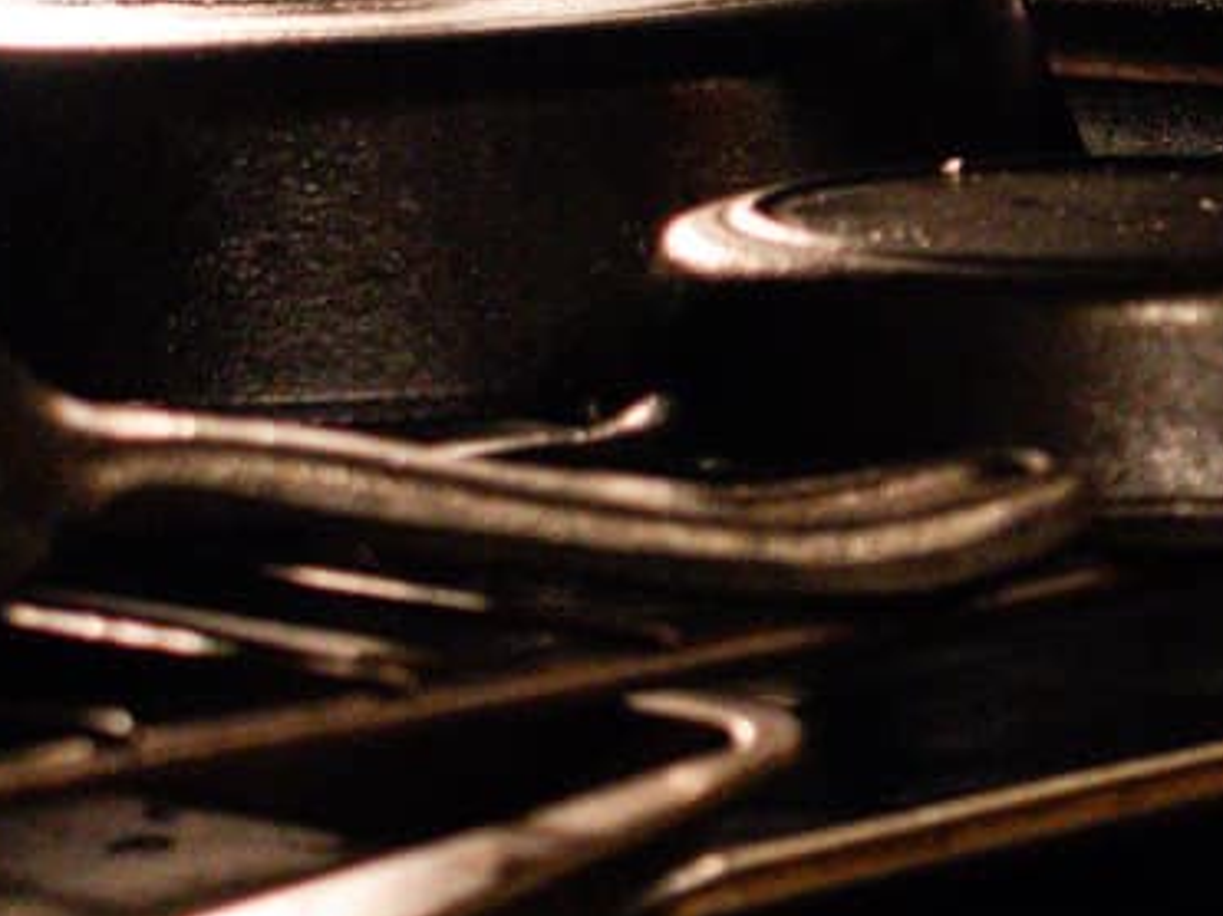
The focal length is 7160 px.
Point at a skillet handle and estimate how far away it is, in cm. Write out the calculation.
Position in the image: (588, 512)
Endpoints: (64, 462), (1063, 542)
Size in pixels = √((1063 - 64)² + (542 - 462)²) = 1002 px
Physical size ≈ 12.4 cm
Depth = focal length · physical size / size in pixels = 7160 · 12.4 / 1002 = 88.6 cm
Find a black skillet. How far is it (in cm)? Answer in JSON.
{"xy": [298, 110], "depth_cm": 109.9}
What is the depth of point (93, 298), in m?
1.101
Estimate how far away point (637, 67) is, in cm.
111.6
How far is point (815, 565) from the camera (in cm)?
89.0
